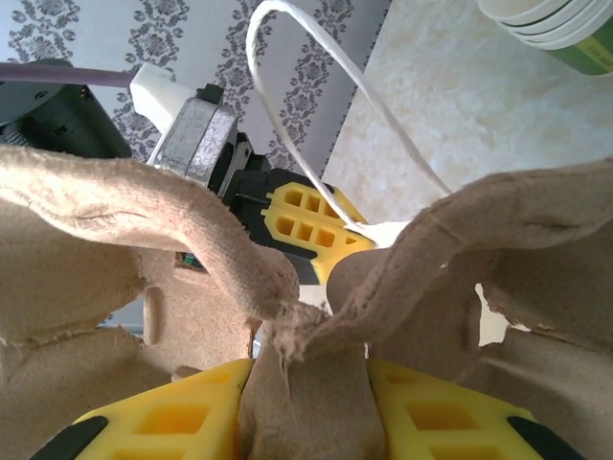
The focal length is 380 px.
Checking point (284, 404) against point (148, 19), the one with less depth is point (284, 404).
Between point (592, 235) and point (556, 341), the distance is 30 mm.
From the viewpoint of this photo, point (462, 20) is 509 mm away.
Point (536, 327) appears at a camera distance of 101 mm.
From the viewpoint of this photo, point (24, 227) is 96 mm away.
